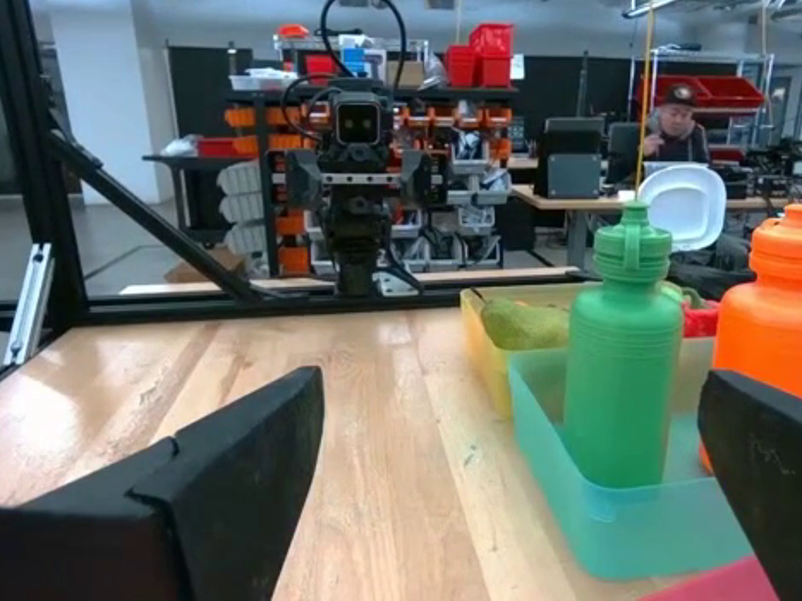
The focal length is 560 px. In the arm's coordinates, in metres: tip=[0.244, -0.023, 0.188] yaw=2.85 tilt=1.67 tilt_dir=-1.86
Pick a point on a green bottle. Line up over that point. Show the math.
Green bottle: pixel (624, 351)
Where the gripper would land: below the picture
Error right in the picture ~ 0.090 m
Error up in the picture ~ 0.219 m
Picture right, in the arm's axes = (cos(yaw), sin(yaw)) = (cos(2.85), sin(2.85)) = (-0.958, 0.287)
Picture up, in the arm's axes = (-sin(yaw), cos(yaw)) = (-0.287, -0.958)
Move = error right * picture right + error up * picture up = 0.090 * (-0.958, 0.287) + 0.219 * (-0.287, -0.958) = (-0.149, -0.184) m
New position = tip + move = (0.244, -0.023) + (-0.149, -0.184) = (0.095, -0.207) m
Length of the move = sqrt((-0.149)**2 + (-0.184)**2) = 0.237 m
Lined up already (within 0.02 m)? 0.237 >= 0.02, so no
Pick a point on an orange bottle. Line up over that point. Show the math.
Orange bottle: pixel (782, 328)
Where the gripper would land: below the picture
Error right in the picture ~ 0.191 m
Error up in the picture ~ 0.227 m
Picture right, in the arm's axes = (cos(yaw), sin(yaw)) = (cos(2.85), sin(2.85)) = (-0.958, 0.287)
Picture up, in the arm's axes = (-sin(yaw), cos(yaw)) = (-0.287, -0.958)
Move = error right * picture right + error up * picture up = 0.191 * (-0.958, 0.287) + 0.227 * (-0.287, -0.958) = (-0.248, -0.163) m
New position = tip + move = (0.244, -0.023) + (-0.248, -0.163) = (-0.004, -0.186) m
Length of the move = sqrt((-0.248)**2 + (-0.163)**2) = 0.297 m
Lined up already (within 0.02 m)? 0.297 >= 0.02, so no
